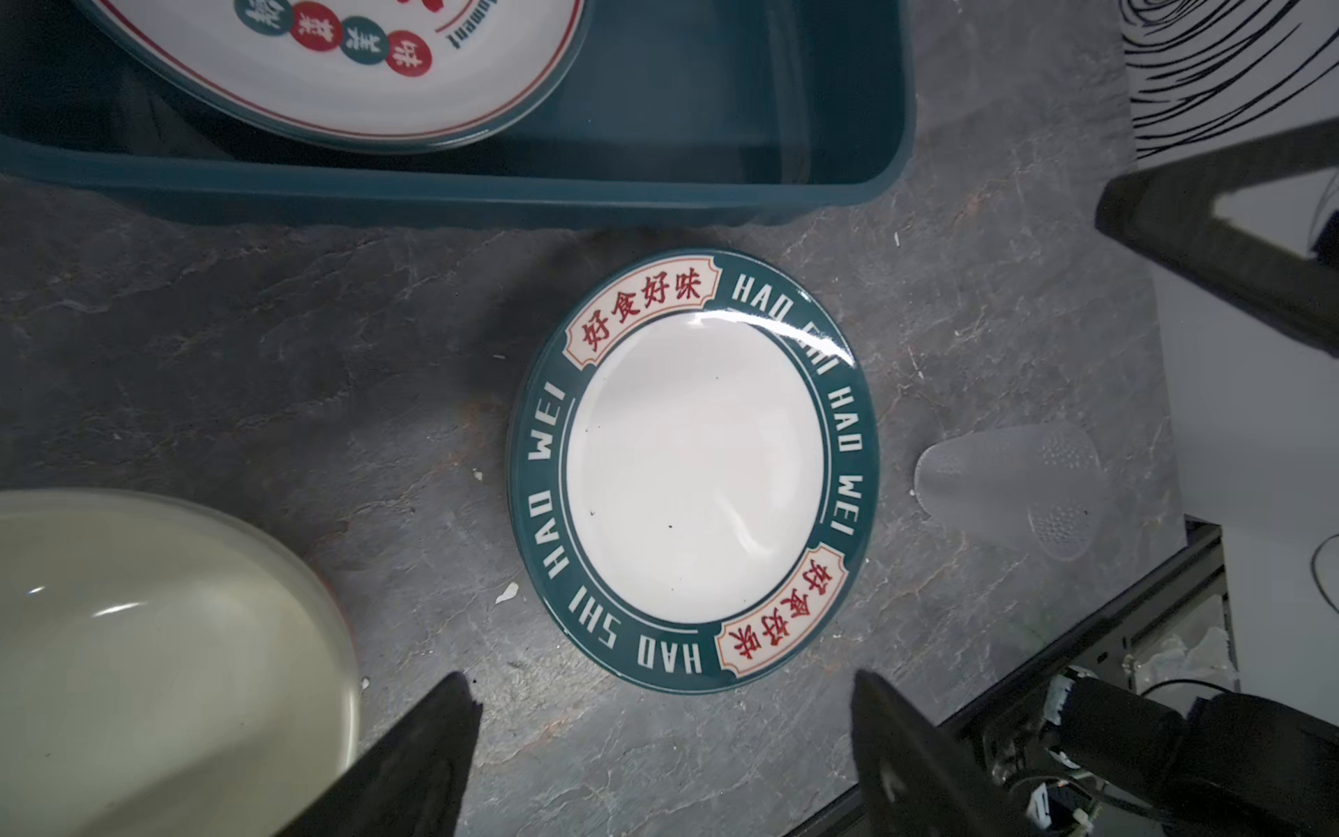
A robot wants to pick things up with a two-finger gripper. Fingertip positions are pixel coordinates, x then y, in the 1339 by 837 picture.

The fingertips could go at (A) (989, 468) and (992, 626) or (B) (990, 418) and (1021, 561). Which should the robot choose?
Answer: B

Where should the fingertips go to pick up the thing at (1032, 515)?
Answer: [[1011, 563], [1017, 410]]

